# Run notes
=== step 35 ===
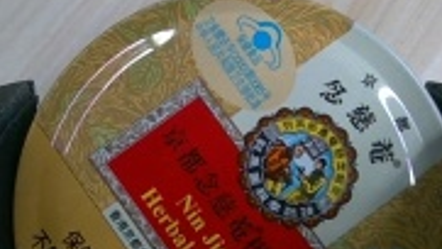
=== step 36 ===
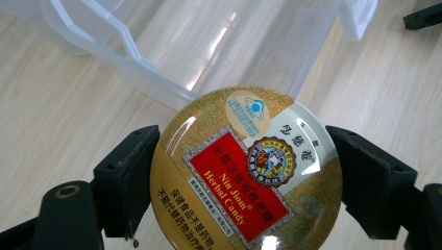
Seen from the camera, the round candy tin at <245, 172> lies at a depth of 3.0 inches.
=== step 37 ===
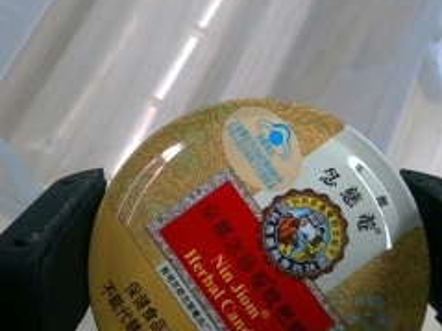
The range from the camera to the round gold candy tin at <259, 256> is 3.0 inches.
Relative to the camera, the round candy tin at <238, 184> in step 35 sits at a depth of 3.0 inches.
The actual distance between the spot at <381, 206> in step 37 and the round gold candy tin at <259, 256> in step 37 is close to 1.0 inches.
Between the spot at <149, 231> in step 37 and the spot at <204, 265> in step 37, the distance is 0.5 inches.
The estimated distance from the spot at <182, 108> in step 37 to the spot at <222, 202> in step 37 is 7.0 inches.
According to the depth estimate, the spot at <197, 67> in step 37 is 9.9 inches from the camera.
